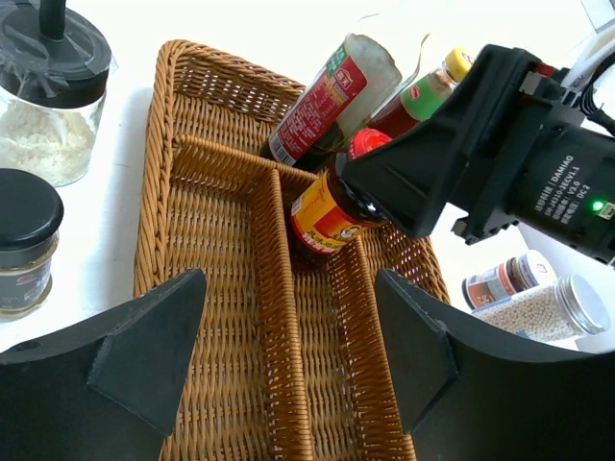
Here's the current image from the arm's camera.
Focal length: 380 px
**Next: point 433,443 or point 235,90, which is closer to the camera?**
point 433,443

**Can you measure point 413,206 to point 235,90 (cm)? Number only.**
26.1

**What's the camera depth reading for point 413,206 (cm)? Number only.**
21.6

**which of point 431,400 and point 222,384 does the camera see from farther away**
point 222,384

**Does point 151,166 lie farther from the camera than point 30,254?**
yes

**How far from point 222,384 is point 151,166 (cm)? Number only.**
16.4

